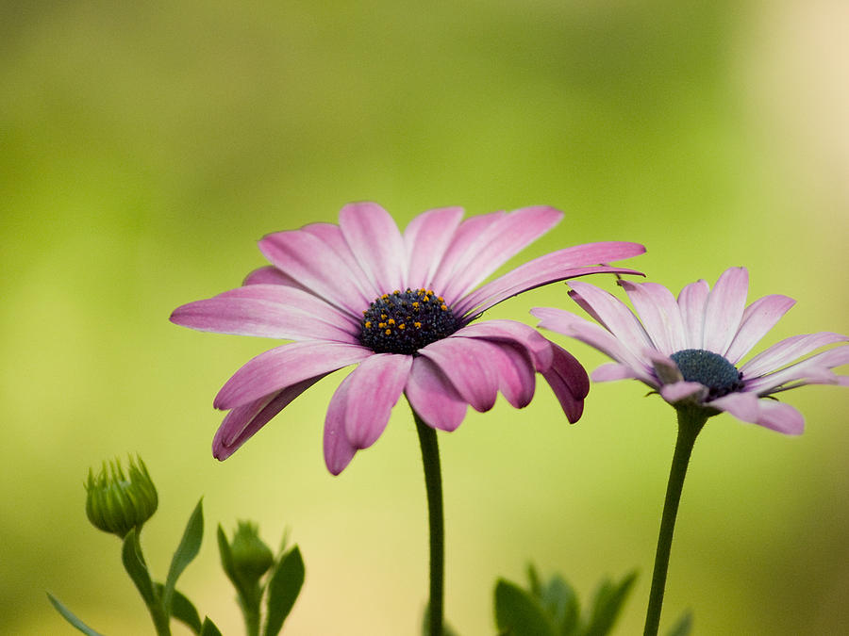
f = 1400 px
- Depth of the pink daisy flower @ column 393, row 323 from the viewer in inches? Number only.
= 7.4
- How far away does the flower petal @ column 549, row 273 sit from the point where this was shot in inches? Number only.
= 7.1
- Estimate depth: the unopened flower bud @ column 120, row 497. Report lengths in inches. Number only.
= 6.9
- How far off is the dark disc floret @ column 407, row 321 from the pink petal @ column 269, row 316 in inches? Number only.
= 0.8
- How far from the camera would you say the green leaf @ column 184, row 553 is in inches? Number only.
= 7.0
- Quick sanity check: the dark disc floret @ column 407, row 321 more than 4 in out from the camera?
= Yes.
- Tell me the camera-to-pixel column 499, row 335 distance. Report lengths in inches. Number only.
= 6.7
